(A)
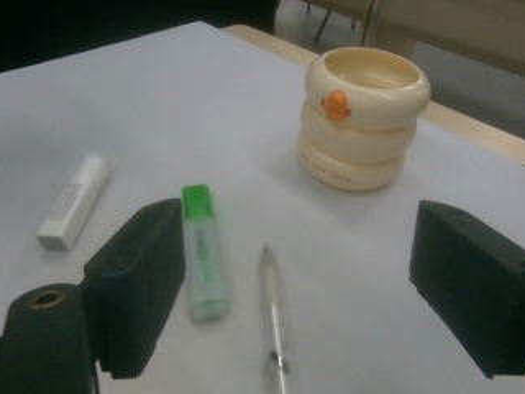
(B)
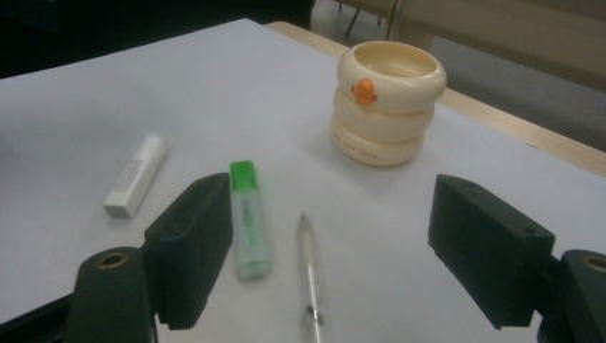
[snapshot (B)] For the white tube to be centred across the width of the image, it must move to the right.
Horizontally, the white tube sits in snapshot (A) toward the left.
